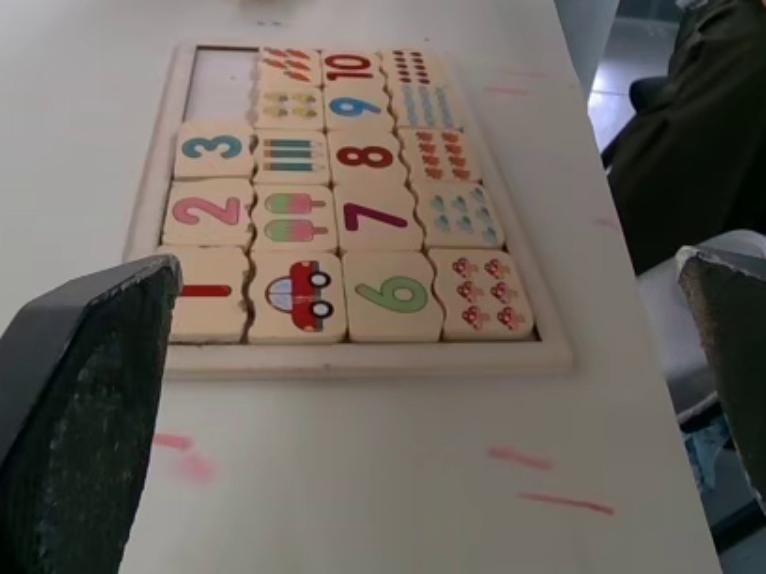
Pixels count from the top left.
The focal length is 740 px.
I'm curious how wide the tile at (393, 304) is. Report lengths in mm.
26 mm

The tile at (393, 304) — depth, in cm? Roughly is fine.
22 cm

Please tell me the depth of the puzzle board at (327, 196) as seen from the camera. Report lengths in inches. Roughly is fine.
10 in

